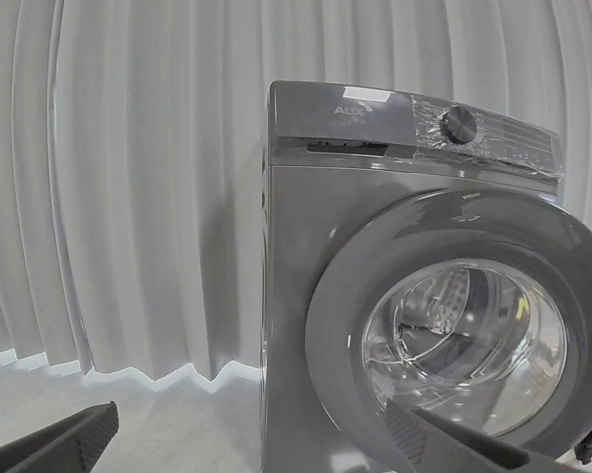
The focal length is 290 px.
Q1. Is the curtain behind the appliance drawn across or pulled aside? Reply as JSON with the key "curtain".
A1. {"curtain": "drawn across"}

Q2. depth of the surface at column 70, row 359
[cm] Use a full sentence.
A2. The surface at column 70, row 359 has a depth from the camera of 81.9 centimetres.

Q3. Looking at this photo, would you say the machine seen at column 335, row 283 is nearer to the camera than the surface at column 179, row 351?
A3. Yes.

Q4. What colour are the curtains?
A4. Light grey or white

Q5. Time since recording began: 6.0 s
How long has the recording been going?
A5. The recording has been going for 6.0 seconds.

Q6. How far apart, point to point, are the surface at column 333, row 372 and the surface at column 46, row 192 in cm? Use a full sentence.
A6. In the real scene, the surface at column 333, row 372 and the surface at column 46, row 192 are separated by 99.0 centimetres, point to point.

Q7. Give an estimate of the distance between the machine seen at column 335, row 283 and the surface at column 44, row 91. [cm] Use a full sentence.
A7. The surface at column 44, row 91 lies at a distance from the machine seen at column 335, row 283 of about 103.5 centimetres.

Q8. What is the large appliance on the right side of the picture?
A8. A front-loading washing machine

